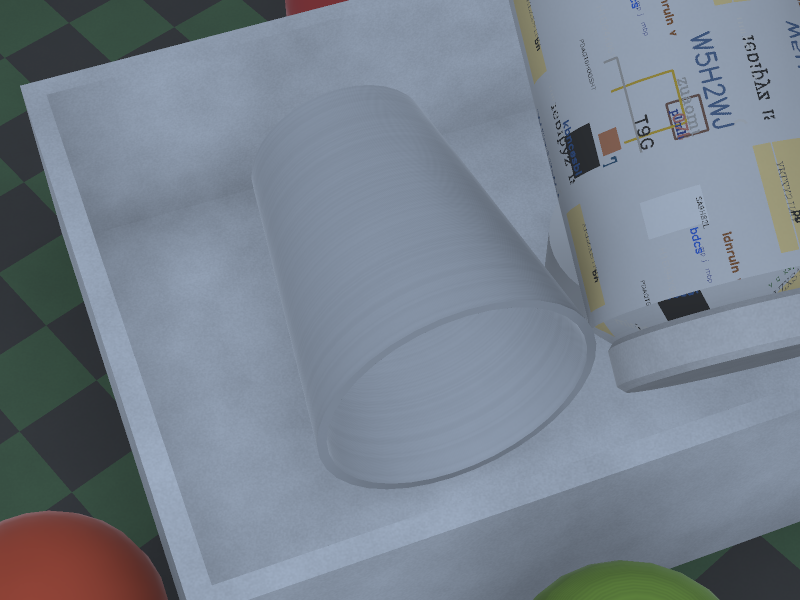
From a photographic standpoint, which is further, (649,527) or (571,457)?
(571,457)

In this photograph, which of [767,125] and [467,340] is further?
[467,340]

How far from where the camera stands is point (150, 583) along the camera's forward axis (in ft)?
1.35

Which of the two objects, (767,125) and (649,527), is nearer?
(767,125)

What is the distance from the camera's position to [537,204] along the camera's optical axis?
1.810 feet

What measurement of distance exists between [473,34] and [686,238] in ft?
0.53

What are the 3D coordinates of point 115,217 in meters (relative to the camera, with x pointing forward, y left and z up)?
(0.542, 0.102, 0.030)

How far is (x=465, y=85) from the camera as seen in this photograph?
556 mm

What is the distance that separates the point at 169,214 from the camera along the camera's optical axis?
1.802ft

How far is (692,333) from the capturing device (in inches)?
16.10

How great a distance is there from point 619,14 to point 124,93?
17.2 cm

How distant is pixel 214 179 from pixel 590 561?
0.662 feet

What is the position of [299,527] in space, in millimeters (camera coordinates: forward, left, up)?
(472, 32, -71)

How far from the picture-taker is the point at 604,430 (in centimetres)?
49.3

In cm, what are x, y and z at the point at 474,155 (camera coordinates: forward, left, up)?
(56.6, -2.8, 5.4)

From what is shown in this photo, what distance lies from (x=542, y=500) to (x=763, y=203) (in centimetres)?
9.9

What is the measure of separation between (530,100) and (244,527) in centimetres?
20.6

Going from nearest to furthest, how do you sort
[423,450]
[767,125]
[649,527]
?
1. [767,125]
2. [649,527]
3. [423,450]

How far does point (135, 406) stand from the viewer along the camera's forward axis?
0.41 meters

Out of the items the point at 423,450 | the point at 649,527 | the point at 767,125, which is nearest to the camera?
the point at 767,125

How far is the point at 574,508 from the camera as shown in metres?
0.41

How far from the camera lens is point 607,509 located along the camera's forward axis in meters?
0.42

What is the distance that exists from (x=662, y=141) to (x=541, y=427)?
4.38 inches
